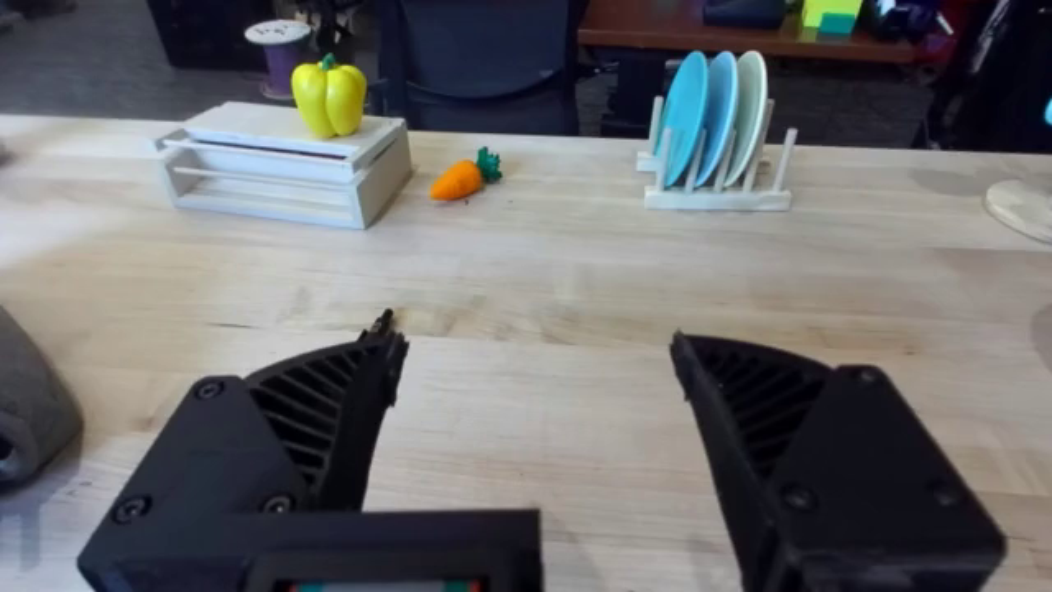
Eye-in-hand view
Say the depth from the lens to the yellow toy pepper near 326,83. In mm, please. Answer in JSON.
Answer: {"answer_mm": 485}
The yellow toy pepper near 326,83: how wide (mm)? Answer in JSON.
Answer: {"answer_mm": 57}
